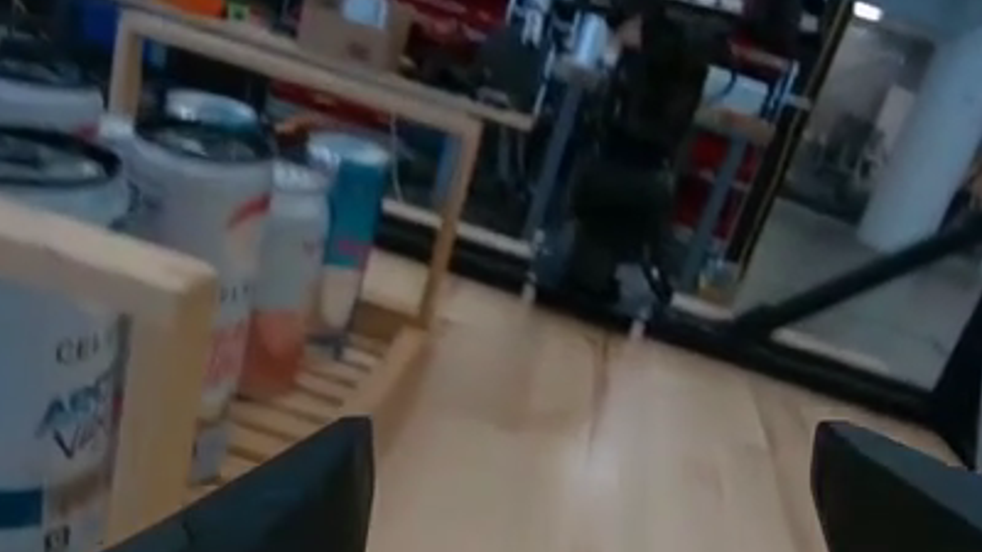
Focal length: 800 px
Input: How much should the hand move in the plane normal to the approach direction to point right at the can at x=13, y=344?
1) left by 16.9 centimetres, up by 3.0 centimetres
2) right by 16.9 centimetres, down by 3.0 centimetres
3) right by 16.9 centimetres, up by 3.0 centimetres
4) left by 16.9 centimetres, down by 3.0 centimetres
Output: 4
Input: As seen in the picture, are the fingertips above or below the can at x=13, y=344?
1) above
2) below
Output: 2
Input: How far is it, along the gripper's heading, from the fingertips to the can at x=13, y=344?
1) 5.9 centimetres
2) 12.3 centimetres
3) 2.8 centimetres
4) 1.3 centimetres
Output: 2
